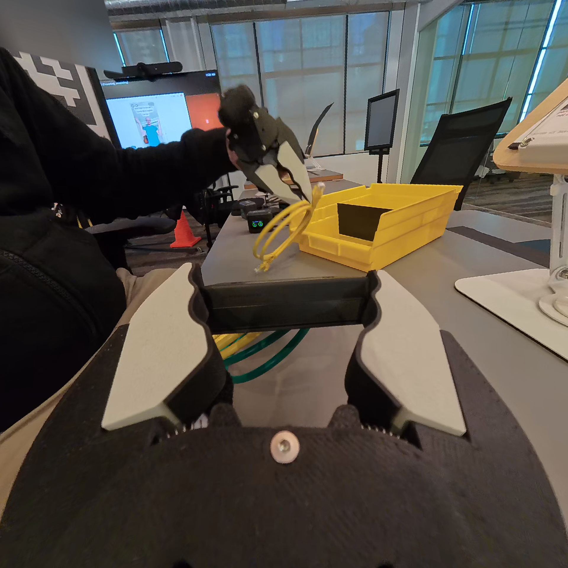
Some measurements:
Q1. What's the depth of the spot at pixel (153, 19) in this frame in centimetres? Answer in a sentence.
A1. The spot at pixel (153, 19) lies at roughly 358.0 cm from the camera.

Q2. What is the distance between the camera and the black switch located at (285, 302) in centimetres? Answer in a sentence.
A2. From the viewpoint of this photo, the black switch located at (285, 302) is 11.8 cm away.

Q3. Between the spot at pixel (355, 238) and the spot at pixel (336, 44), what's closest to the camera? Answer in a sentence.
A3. Between the spot at pixel (355, 238) and the spot at pixel (336, 44), the lens is nearest to the spot at pixel (355, 238).

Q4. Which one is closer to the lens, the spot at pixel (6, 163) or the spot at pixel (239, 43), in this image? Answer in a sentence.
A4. In the comparison between the spot at pixel (6, 163) and the spot at pixel (239, 43), the closer to the camera is the spot at pixel (6, 163).

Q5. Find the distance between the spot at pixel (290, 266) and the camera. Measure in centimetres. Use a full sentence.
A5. The distance from the camera to the spot at pixel (290, 266) comes out to 46.6 cm.

